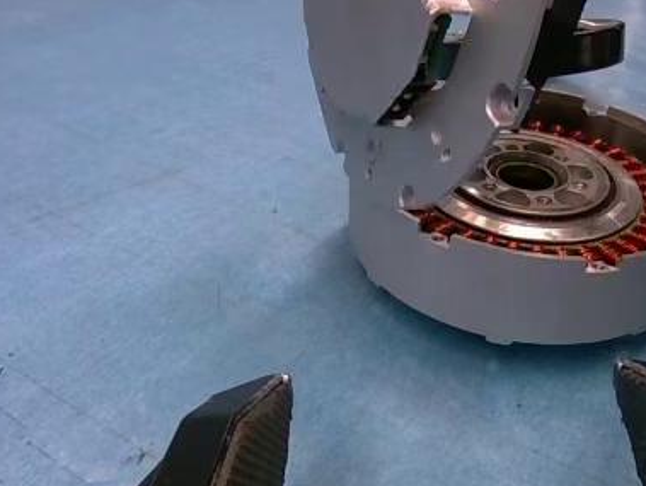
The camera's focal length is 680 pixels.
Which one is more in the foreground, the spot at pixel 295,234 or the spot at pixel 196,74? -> The spot at pixel 295,234
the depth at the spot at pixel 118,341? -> 15.4 cm
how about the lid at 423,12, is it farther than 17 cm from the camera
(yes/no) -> No
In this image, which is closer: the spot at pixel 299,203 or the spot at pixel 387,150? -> The spot at pixel 387,150
